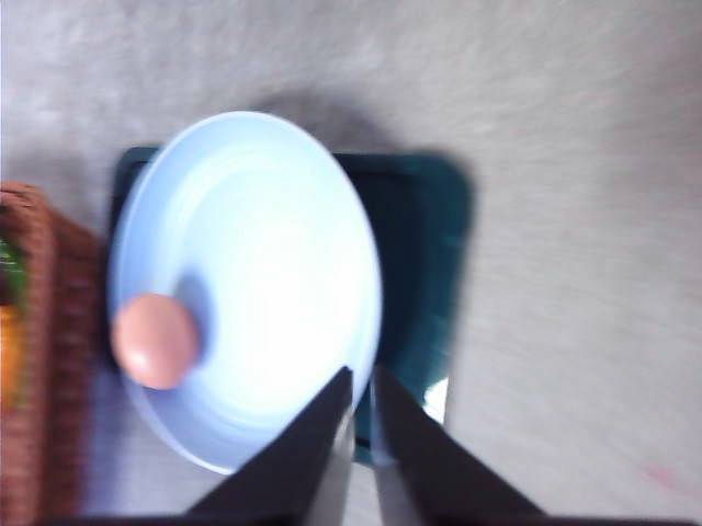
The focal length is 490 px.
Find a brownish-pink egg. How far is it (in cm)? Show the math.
Position in the image: (155, 331)
Edges: (155, 294), (155, 387)
Apparent span = 387 - 294 = 93 px
Physical span ~ 5.6 cm
Depth = focal length * physical span / apparent span = 490 * 5.6 / 93 = 29.5 cm
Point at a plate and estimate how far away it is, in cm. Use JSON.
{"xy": [245, 225], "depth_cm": 29.0}
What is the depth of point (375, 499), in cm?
26.5
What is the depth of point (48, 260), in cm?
32.2
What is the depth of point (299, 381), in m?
0.276
